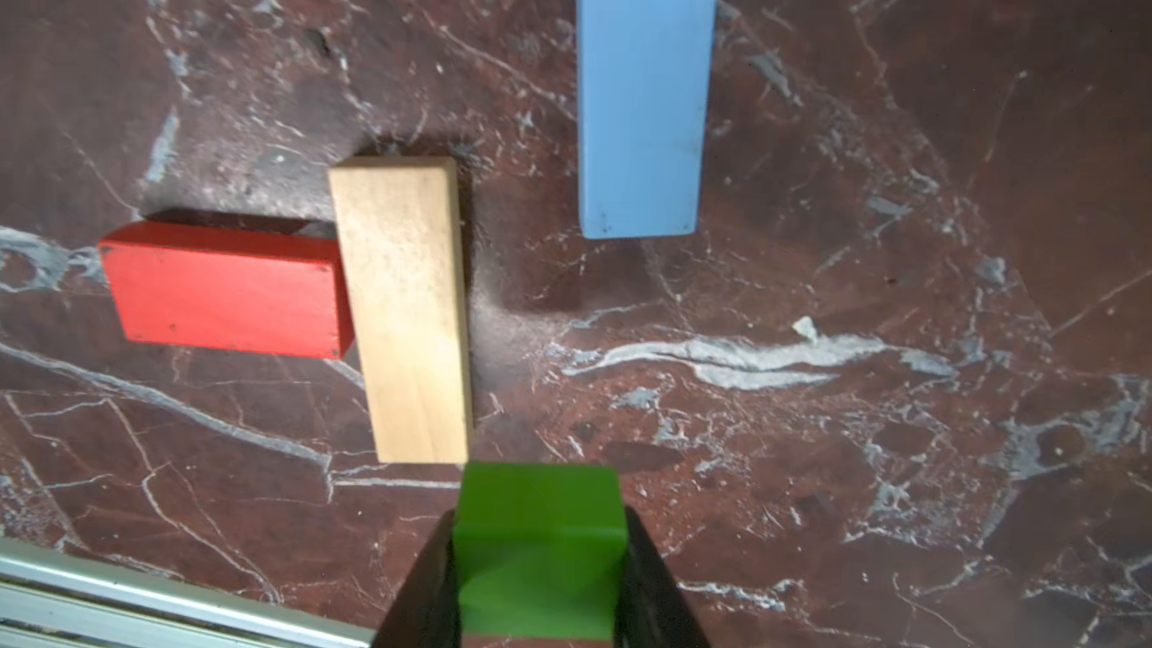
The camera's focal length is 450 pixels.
Question: is the green cube thinner than 0.51in across
Answer: no

Question: is the red block thinner than 0.6in across
Answer: no

Question: The red block or the green cube, farther from camera?
Answer: the red block

Question: How long is the red block from one end to the other?
Answer: 2.5in

